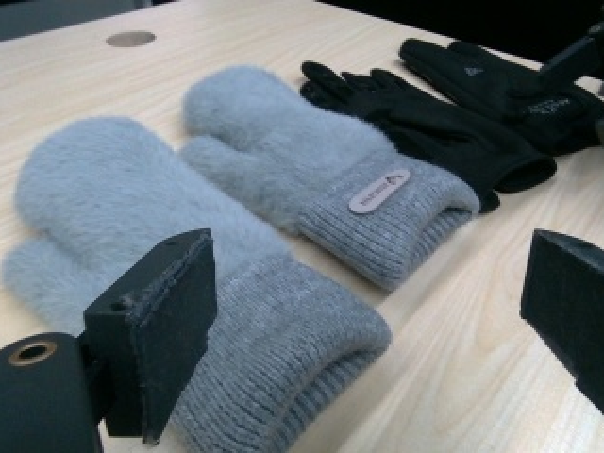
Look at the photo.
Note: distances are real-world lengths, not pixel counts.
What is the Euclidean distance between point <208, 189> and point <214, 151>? 4.2 cm
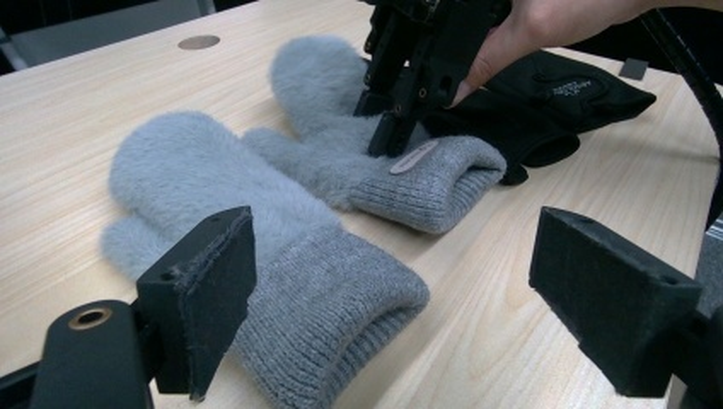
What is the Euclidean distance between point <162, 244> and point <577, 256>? 19.7 cm
